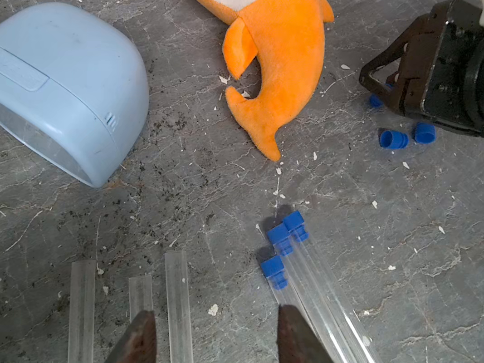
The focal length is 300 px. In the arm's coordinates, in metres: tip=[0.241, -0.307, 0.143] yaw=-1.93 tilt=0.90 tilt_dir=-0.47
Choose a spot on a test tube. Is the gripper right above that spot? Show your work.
Test tube: pixel (176, 258)
Spot straight below the gripper: (192, 315)
Error right in the image ≈ -0.012 m
Error up in the image ≈ 0.035 m
Image right, in the arm's axes = (cos(yaw), sin(yaw)) = (cos(-1.93), sin(-1.93)) = (-0.352, -0.936)
Image up, in the arm's axes = (-sin(yaw), cos(yaw)) = (0.936, -0.352)
Move = error right × image right + error up × image up = -0.012 × (-0.352, -0.936) + 0.035 × (0.936, -0.352) = (0.037, -0.001) m
New position = tip + move = (0.241, -0.307) + (0.037, -0.001) = (0.278, -0.308) m
Distance to move = √(0.037² + (-0.001)²) = 0.037 m
Lined up (within 0.02 m)? 0.037 ≥ 0.02, so no
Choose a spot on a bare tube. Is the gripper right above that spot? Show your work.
Bare tube: pixel (140, 283)
Spot straight below the gripper: (192, 315)
Error right in the image ≈ -0.037 m
Error up in the image ≈ 0.019 m
Image right, in the arm's axes = (cos(yaw), sin(yaw)) = (cos(-1.93), sin(-1.93)) = (-0.352, -0.936)
Image up, in the arm's axes = (-sin(yaw), cos(yaw)) = (0.936, -0.352)
Move = error right × image right + error up × image up = -0.037 × (-0.352, -0.936) + 0.019 × (0.936, -0.352) = (0.031, 0.028) m
New position = tip + move = (0.241, -0.307) + (0.031, 0.028) = (0.272, -0.279) m
Distance to move = √(0.031² + 0.028²) = 0.042 m
Lined up (within 0.02 m)? 0.042 ≥ 0.02, so no
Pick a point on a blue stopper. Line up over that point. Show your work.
Blue stopper: pixel (394, 139)
Spot straight below the gripper: (192, 315)
Error right in the image ≈ 0.173 m
Error up in the image ≈ 0.129 m
Image right, in the arm's axes = (cos(yaw), sin(yaw)) = (cos(-1.93), sin(-1.93)) = (-0.352, -0.936)
Image up, in the arm's axes = (-sin(yaw), cos(yaw)) = (0.936, -0.352)
Move = error right × image right + error up × image up = 0.173 × (-0.352, -0.936) + 0.129 × (0.936, -0.352) = (0.060, -0.207) m
New position = tip + move = (0.241, -0.307) + (0.060, -0.207) = (0.301, -0.514) m
Distance to move = √(0.060² + (-0.207)²) = 0.216 m
Already lined up (within 0.02 m)? 0.216 ≥ 0.02, so no
